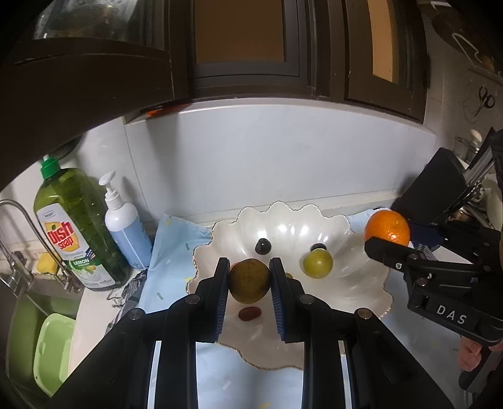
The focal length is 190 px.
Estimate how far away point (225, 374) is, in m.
0.18
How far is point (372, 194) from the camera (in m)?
0.41
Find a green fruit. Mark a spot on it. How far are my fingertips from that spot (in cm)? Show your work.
Where the fingertips would meet: pixel (248, 264), depth ≈ 13.1 cm
Green fruit: pixel (317, 263), depth ≈ 26.7 cm
Ahead = object depth − fingertip depth = 26.7 − 13.1 = 13.6 cm
Right of the fingertips ≈ 10.2 cm
Down from the fingertips ≈ 3.8 cm
Distance = √(ahead² + right² + down²) = √(13.6² + 10.2² + 3.8²) = 17.4 cm
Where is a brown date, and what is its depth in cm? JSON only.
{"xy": [249, 313], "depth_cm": 23.4}
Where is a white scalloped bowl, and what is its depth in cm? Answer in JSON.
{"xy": [362, 277], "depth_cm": 25.0}
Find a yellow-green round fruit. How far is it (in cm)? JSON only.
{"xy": [249, 281], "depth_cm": 10.2}
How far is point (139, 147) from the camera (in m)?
0.25
